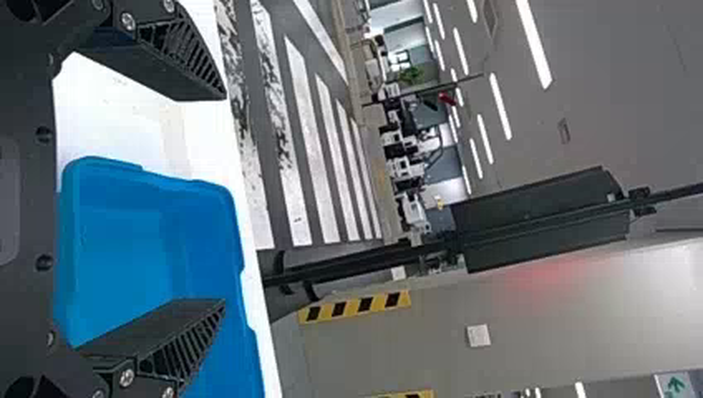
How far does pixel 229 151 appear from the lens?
0.694 m

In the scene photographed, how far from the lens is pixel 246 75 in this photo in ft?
8.663

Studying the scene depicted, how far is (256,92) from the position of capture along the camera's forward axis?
272.6cm

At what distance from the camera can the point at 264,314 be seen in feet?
2.208

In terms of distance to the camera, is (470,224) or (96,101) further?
(470,224)

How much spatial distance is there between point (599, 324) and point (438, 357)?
0.959 m

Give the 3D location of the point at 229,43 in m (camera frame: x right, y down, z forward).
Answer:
(-0.882, -1.063, 2.480)

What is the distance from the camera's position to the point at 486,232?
1585mm

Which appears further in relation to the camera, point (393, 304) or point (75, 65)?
point (393, 304)

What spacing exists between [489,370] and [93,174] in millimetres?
2412

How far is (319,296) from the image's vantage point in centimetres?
299.4

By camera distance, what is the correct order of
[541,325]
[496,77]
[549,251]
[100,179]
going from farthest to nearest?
[496,77], [541,325], [549,251], [100,179]

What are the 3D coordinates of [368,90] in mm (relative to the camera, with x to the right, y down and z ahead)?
(230, -2089, 7026)

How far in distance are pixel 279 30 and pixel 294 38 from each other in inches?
19.52

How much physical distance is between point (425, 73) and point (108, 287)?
7.130 metres

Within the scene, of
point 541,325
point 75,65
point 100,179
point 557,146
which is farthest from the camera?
point 557,146

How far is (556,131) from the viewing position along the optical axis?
4.343 m

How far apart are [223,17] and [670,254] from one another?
3.166m

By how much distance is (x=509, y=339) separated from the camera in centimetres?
218.9

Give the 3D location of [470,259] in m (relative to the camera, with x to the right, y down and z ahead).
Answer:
(0.524, 0.289, 1.670)

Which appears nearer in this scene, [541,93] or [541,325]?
[541,325]

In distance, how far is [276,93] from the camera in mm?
3135

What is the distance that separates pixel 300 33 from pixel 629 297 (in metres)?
4.178
